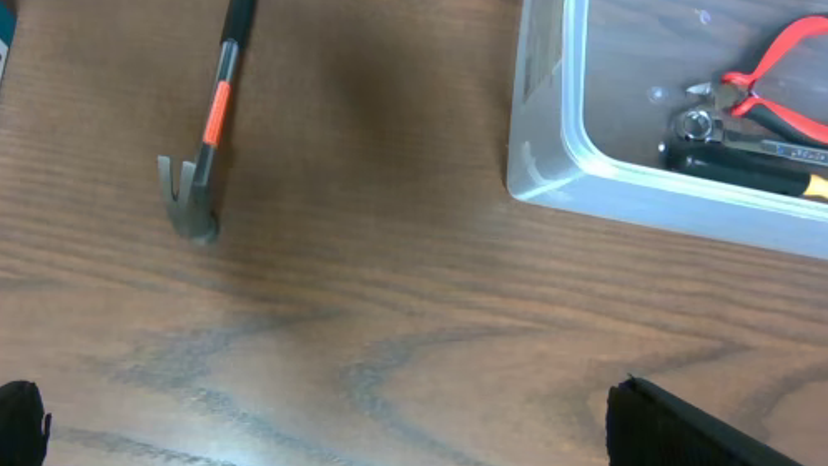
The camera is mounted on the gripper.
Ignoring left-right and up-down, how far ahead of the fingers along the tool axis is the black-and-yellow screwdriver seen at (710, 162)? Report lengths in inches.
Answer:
Approx. 8.5 inches.
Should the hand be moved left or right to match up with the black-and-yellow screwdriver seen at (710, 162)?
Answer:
Pretty sure it's right.
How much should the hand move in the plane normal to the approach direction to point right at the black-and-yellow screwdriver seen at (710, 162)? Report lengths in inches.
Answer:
It's 8.3 inches to the right and 1.4 inches down in the gripper's frame.
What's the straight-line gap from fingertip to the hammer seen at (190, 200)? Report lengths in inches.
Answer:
approx 7.3 inches
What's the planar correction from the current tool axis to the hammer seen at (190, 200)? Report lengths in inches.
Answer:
To center the hammer seen at (190, 200) on the tool axis, the gripper moves 2.9 inches to the left and 1.4 inches down.
